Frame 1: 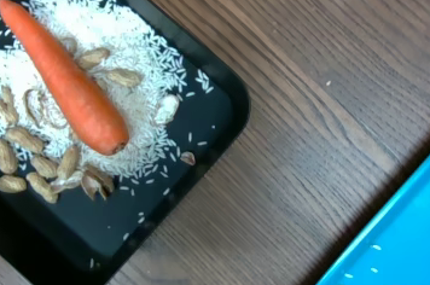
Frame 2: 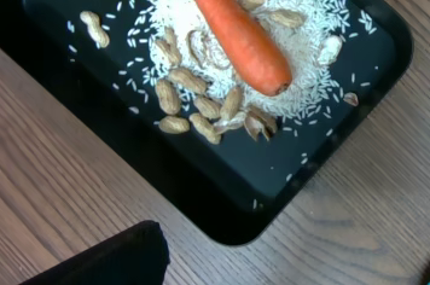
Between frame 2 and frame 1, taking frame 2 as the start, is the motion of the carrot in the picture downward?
Yes.
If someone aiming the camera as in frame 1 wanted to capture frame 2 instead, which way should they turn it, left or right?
Left.
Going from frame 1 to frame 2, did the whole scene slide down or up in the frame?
Up.
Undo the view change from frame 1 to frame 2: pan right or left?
Right.
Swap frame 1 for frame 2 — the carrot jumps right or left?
Right.
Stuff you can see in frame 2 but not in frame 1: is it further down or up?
Down.
